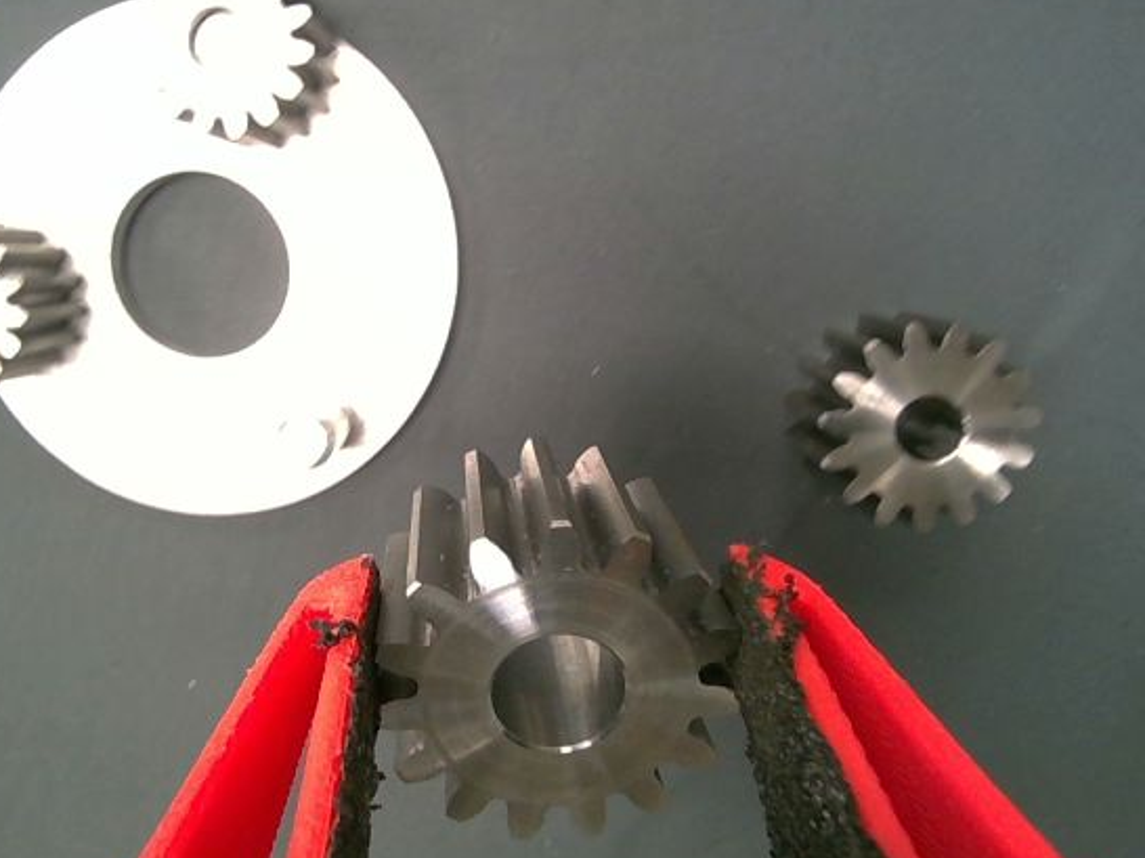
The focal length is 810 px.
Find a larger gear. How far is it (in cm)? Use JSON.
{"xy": [554, 624], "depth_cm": 8.4}
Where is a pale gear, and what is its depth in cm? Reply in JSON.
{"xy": [244, 51], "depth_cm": 18.3}
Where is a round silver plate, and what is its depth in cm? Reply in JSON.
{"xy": [191, 435], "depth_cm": 22.3}
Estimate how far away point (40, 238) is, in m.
0.21
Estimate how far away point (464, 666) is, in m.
0.09
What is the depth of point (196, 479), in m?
0.23
